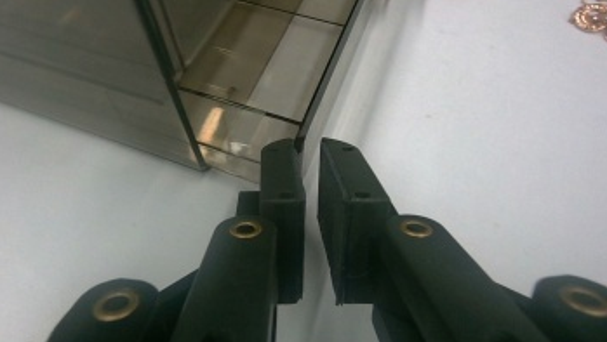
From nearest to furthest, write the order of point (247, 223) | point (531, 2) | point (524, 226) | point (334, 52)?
point (247, 223) → point (524, 226) → point (334, 52) → point (531, 2)

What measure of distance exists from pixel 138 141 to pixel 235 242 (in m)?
0.071

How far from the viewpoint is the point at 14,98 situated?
0.130 meters

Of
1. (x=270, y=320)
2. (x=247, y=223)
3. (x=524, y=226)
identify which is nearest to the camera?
(x=270, y=320)

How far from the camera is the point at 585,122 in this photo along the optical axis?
0.464 ft

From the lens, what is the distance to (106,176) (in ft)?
0.410

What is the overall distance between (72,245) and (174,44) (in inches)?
2.89

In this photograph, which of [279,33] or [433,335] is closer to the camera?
[433,335]

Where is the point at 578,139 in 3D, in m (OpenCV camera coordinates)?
(0.096, -0.011, 0.138)

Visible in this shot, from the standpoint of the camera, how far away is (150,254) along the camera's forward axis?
4.42 inches

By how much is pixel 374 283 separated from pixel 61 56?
3.73 inches

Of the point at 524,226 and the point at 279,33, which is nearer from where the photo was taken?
the point at 524,226

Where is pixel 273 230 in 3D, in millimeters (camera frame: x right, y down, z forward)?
(-6, 11, 72)

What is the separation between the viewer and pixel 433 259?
6.5 cm

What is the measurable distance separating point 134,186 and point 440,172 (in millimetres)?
103

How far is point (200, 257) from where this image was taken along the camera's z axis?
112 mm

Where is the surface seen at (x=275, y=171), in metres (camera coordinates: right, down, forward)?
(-0.007, 0.000, 0.088)

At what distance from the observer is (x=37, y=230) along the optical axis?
0.377ft

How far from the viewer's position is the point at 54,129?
13.4 centimetres

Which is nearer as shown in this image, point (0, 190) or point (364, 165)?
point (364, 165)

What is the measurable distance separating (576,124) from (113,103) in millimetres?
156

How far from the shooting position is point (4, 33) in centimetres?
9.4
